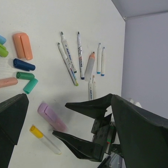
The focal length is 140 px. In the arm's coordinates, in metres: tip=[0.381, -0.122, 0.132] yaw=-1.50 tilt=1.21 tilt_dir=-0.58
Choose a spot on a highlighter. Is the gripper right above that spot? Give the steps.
Highlighter: pixel (46, 112)
Spot straight below the gripper: (0, 88)
Error right in the image: about 0.086 m
Error up in the image: about -0.052 m
Image right, in the arm's axes = (cos(yaw), sin(yaw)) = (cos(-1.50), sin(-1.50)) = (0.071, -0.997)
Image up, in the arm's axes = (-sin(yaw), cos(yaw)) = (0.997, 0.071)
Move = error right * image right + error up * image up = 0.086 * (0.071, -0.997) + (-0.052) * (0.997, 0.071) = (-0.046, -0.089) m
New position = tip + move = (0.381, -0.122) + (-0.046, -0.089) = (0.335, -0.211) m
Distance to move = sqrt((-0.046)^2 + (-0.089)^2) = 0.100 m
Lined up (within 0.02 m)? 0.100 >= 0.02, so no
